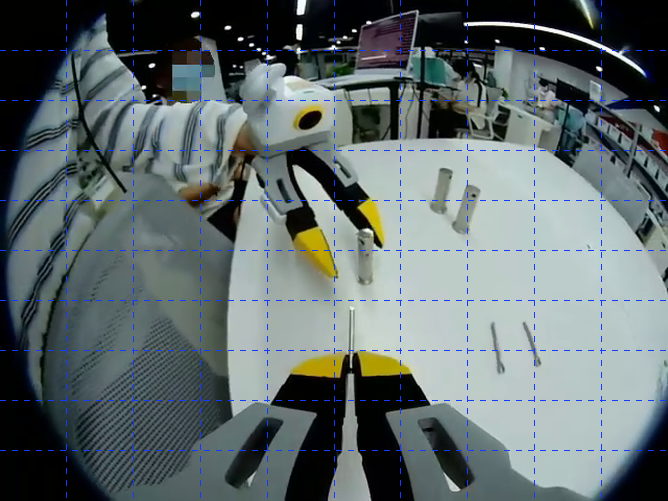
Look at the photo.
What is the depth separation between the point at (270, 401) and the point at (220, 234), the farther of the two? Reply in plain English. About 132 mm further away.
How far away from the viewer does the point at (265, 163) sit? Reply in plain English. The point at (265, 163) sits about 182 mm away.
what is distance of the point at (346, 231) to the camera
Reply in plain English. I'd estimate 283 mm.
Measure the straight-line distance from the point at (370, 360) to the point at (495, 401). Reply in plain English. That's roughly 141 mm.
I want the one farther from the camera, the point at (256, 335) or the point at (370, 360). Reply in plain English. The point at (256, 335) is farther.
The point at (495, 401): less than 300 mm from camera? yes
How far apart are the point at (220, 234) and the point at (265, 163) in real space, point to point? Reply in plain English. Estimated: 154 mm.
